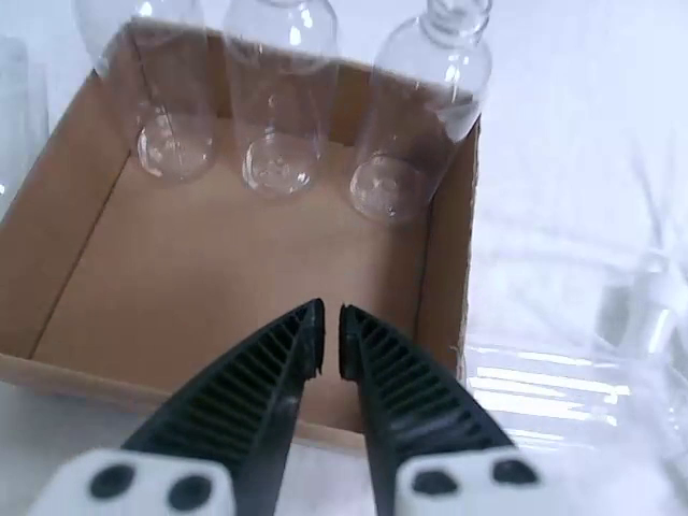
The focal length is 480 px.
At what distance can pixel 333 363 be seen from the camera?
215 millimetres

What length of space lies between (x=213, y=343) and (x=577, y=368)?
6.62 inches

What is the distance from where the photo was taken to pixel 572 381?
22.6 cm

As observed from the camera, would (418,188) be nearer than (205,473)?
No

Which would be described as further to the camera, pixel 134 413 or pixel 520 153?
pixel 520 153

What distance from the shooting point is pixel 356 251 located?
0.792 ft

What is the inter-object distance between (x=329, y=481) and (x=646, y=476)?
139 millimetres

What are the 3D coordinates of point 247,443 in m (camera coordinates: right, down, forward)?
(-0.019, 0.033, 0.086)

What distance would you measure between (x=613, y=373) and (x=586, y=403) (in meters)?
0.021

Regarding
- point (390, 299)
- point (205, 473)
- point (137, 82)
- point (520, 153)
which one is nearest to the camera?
point (205, 473)

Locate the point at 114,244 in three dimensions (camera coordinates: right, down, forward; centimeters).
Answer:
(-10.8, -0.6, 22.1)

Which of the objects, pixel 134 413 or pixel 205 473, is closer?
pixel 205 473

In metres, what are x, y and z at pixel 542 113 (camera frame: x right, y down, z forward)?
(0.119, -0.091, 0.306)

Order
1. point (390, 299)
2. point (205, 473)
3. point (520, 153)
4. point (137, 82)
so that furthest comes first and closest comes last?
point (520, 153) → point (390, 299) → point (137, 82) → point (205, 473)

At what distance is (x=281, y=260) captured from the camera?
0.232 metres

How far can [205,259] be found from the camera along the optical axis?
225mm

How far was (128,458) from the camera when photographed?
0.075 metres

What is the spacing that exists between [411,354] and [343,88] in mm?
156

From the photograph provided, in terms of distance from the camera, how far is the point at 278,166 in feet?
0.749

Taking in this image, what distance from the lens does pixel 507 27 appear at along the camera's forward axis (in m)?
0.341

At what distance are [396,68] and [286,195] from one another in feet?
0.305

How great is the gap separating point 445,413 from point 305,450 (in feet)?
0.417

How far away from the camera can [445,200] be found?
22.8cm
